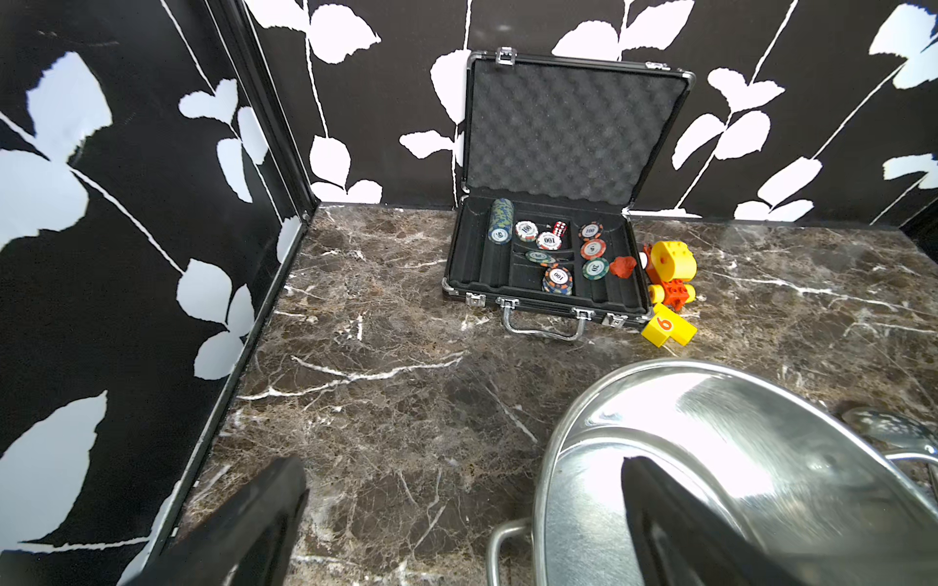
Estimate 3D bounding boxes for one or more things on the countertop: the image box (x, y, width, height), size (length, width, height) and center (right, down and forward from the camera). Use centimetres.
1. yellow number block: [641, 303, 57, 44]; [5.9, 5.4, 3.0]; [27.9, 5.0, 46.7] cm
2. yellow red toy train: [642, 241, 55, 106]; [14.5, 7.3, 7.0]; [29.2, 0.1, 48.0] cm

